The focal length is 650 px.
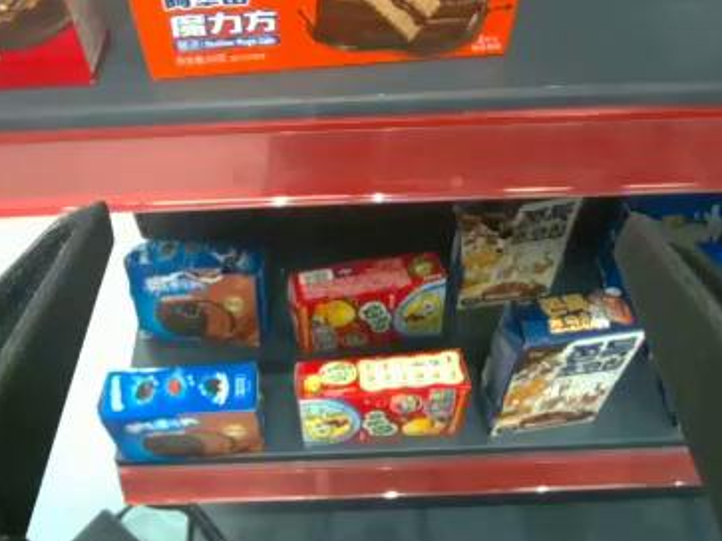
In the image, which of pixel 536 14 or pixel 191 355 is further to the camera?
pixel 191 355

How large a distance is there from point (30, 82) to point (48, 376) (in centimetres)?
22.3

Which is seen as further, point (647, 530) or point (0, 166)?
point (647, 530)

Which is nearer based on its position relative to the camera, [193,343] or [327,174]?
[327,174]

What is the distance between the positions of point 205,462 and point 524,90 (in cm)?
43.7

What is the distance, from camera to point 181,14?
25.9cm

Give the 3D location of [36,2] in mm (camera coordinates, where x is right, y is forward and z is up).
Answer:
(-129, 249, 106)

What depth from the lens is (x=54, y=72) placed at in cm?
27.0

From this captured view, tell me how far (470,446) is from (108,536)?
1.986 feet

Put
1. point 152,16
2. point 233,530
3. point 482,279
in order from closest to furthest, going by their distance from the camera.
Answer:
point 152,16 → point 482,279 → point 233,530

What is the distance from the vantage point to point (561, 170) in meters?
0.298

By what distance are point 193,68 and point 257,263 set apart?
0.951 feet

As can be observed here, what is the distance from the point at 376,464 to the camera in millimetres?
601

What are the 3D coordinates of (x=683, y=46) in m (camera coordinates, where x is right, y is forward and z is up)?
(0.149, 0.315, 0.104)

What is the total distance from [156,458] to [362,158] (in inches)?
15.91

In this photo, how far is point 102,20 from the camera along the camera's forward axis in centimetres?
29.1

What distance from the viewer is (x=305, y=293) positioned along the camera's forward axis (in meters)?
0.547

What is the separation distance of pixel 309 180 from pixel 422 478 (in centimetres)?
41.6

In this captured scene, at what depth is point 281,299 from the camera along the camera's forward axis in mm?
638

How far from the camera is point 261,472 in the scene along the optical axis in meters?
0.587

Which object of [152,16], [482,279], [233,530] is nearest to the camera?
[152,16]

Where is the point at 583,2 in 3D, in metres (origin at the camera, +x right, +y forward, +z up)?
(0.110, 0.333, 0.133)

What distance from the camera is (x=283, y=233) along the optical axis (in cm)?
60.6
